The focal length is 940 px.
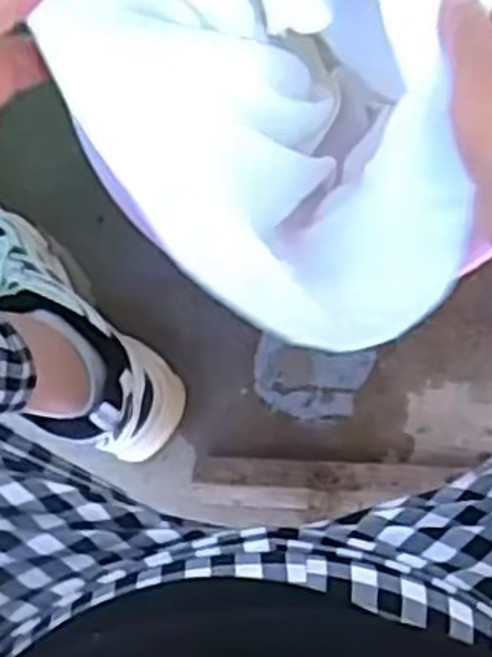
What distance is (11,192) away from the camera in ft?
2.413

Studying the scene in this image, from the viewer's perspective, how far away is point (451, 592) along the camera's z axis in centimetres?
34.3

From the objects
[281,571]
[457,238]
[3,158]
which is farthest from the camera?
[3,158]

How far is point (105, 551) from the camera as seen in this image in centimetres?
39.1

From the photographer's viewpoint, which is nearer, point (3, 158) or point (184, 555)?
point (184, 555)

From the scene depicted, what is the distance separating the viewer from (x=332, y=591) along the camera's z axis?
13.12 inches

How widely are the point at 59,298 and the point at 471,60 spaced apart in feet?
1.188

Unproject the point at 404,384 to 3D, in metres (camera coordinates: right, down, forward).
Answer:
(0.122, 0.044, 0.714)

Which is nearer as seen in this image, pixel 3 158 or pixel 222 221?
pixel 222 221

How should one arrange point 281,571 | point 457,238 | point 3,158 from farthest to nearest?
point 3,158
point 457,238
point 281,571

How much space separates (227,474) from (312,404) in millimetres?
85

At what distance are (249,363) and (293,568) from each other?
0.395 m

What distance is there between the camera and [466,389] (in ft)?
2.342

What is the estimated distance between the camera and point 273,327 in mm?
450

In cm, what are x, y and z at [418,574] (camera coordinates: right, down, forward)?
(6.6, 9.5, 34.7)

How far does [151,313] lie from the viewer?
2.442ft

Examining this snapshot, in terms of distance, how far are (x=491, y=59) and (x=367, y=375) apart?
37.0cm

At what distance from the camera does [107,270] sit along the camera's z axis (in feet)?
2.435

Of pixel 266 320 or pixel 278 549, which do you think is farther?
pixel 266 320

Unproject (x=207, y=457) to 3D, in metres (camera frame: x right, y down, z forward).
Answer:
(-0.030, 0.101, 0.729)

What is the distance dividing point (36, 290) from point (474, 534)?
0.385 meters

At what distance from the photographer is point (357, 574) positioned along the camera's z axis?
0.342 metres

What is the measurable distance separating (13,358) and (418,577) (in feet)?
1.045
